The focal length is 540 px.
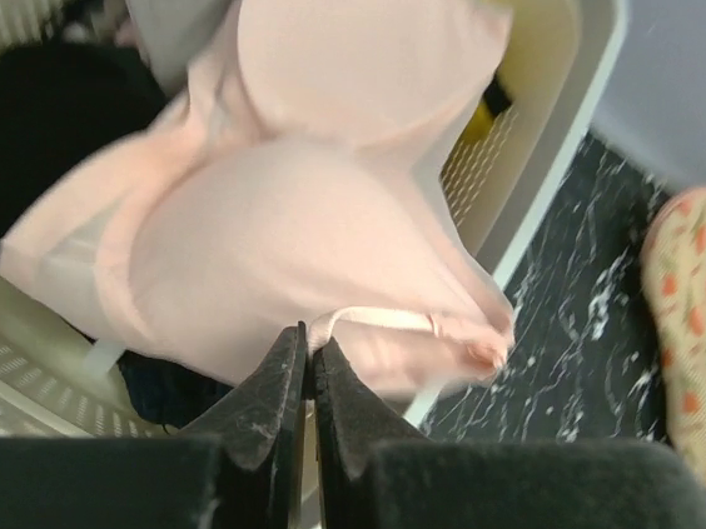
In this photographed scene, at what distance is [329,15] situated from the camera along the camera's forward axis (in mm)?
200

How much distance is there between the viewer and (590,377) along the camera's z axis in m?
0.531

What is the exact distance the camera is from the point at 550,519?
3.1 cm

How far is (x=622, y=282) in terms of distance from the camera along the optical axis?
1.859 feet

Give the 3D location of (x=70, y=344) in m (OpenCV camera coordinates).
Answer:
(-0.171, 0.048, 0.315)

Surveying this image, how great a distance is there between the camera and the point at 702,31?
1.556 ft

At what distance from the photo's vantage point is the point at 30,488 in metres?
0.031

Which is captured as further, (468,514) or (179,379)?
(179,379)

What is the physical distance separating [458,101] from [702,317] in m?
0.483

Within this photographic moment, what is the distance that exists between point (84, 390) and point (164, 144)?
18.6 cm

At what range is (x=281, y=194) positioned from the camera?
155 mm

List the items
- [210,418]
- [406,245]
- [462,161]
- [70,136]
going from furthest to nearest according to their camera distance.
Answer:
[462,161] > [70,136] > [406,245] > [210,418]

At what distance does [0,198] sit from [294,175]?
15.3 cm

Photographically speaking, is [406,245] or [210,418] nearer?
[210,418]

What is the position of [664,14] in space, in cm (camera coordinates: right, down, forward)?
(26.2, -21.1, 47.3)

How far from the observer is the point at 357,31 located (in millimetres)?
202

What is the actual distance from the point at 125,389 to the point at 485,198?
23.8cm

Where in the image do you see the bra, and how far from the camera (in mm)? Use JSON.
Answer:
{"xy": [297, 216], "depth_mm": 152}
